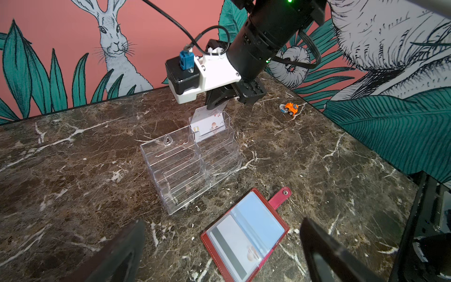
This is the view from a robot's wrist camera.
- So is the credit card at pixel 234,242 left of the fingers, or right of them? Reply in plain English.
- Measured against the claw, the credit card at pixel 234,242 lies right.
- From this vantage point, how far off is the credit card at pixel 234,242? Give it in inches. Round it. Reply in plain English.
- From the lens, the credit card at pixel 234,242 is about 12 inches away.
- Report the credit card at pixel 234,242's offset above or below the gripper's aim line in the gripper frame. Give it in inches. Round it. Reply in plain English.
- According to the wrist camera, the credit card at pixel 234,242 sits relative to the claw's center line at 8 inches down.
